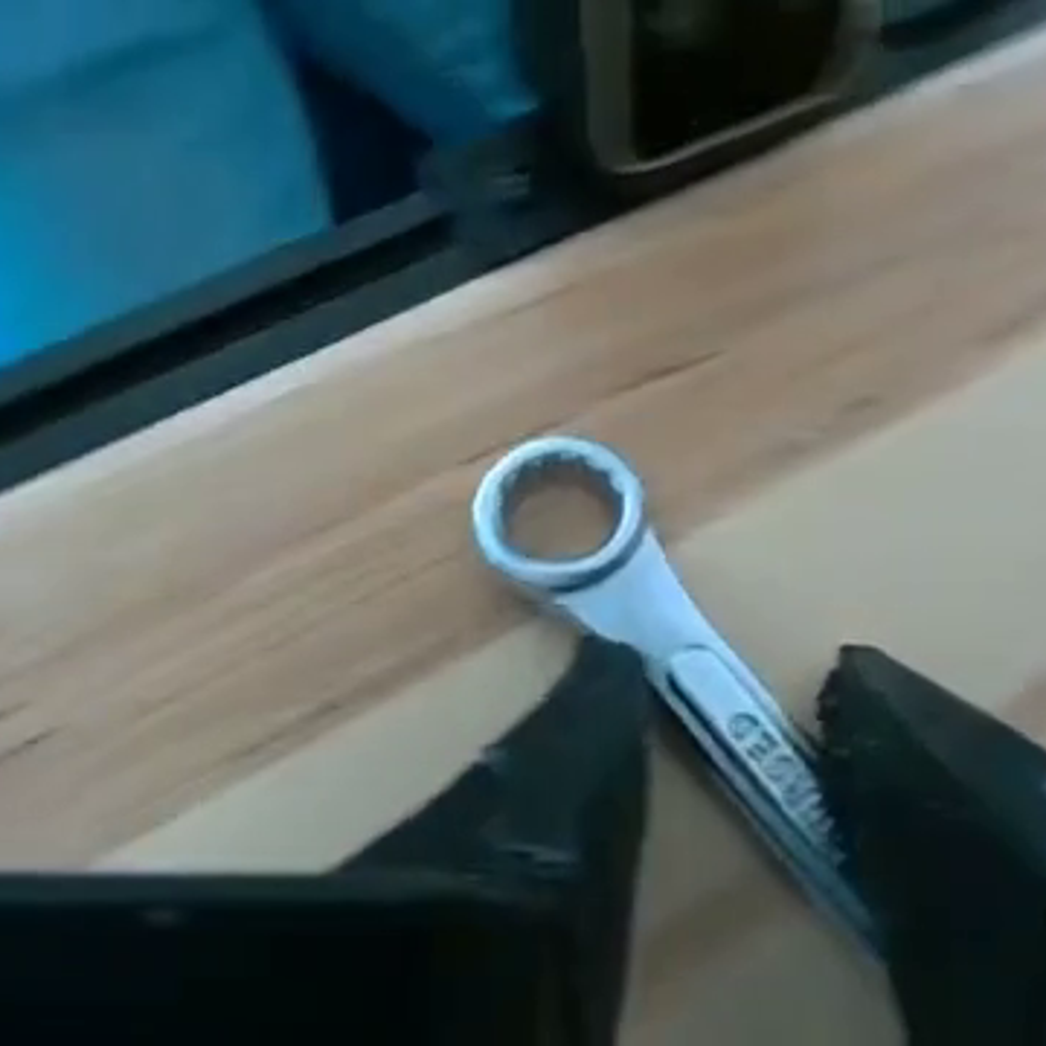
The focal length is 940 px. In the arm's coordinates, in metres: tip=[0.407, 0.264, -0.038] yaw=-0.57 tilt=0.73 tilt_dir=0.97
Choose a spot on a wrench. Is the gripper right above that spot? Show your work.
Wrench: pixel (672, 629)
Where the gripper would land: (743, 688)
Offset right in the image ~ -0.009 m
Offset up in the image ~ 0.005 m
Image right, in the arm's axes = (cos(yaw), sin(yaw)) = (cos(-0.57), sin(-0.57)) = (0.842, -0.540)
Image up, in the arm's axes = (-sin(yaw), cos(yaw)) = (0.540, 0.842)
Move = offset right * image right + offset up * image up = -0.009 * (0.842, -0.540) + 0.005 * (0.540, 0.842) = (-0.005, 0.009) m
New position = tip + move = (0.407, 0.264) + (-0.005, 0.009) = (0.402, 0.273) m
Length of the move = sqrt((-0.005)**2 + 0.009**2) = 0.010 m
Lined up (within 0.02 m)? 0.010 < 0.02, so yes
